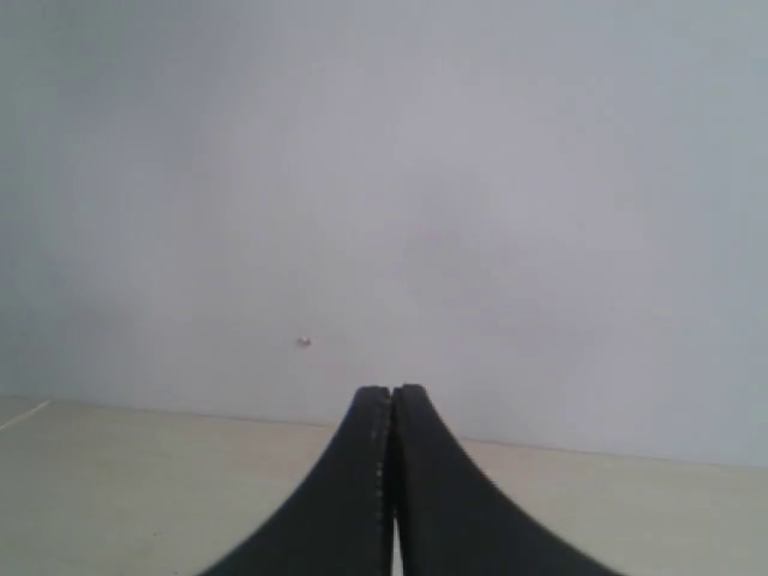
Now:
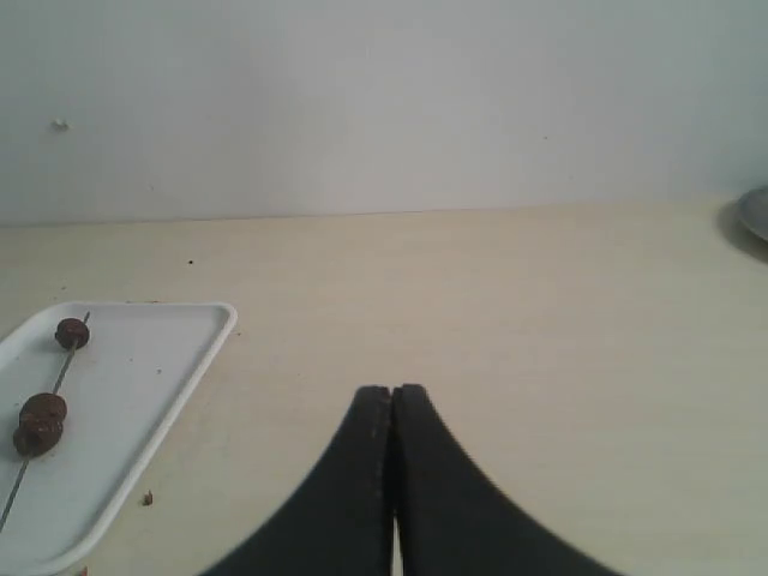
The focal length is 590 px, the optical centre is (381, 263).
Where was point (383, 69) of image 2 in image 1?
[624, 327]
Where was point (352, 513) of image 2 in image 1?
on the gripper
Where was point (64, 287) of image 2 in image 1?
hidden
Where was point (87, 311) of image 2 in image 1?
hidden
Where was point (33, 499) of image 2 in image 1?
out of view
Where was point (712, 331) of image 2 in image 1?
out of view
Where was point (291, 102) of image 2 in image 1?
[522, 349]
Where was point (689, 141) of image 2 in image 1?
out of view
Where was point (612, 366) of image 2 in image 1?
out of view
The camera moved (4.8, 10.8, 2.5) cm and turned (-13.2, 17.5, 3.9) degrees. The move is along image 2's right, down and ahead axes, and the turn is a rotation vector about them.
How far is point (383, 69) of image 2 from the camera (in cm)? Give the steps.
Match in image 1: (624, 327)
Lens distortion: small
Without the rotation = (624, 327) rotated by (13.2, -17.5, -3.9) degrees = (430, 180)
Shift in y = 180 − 69 = 111 px
Pixels from centre = 180 − 263 = -83 px
Depth = (focal length × move down − pixels from centre × move ahead) ÷ shift = (590 × 10.8 − (-83) × 2.5) ÷ 111 = (6372 − (-207.5)) ÷ 111 = 6579.5 ÷ 111 = 59.3 cm
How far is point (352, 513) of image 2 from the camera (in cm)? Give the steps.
Match in image 1: it moves with the camera, so can't triangulate
Estimated depth ≈ 7.4 cm
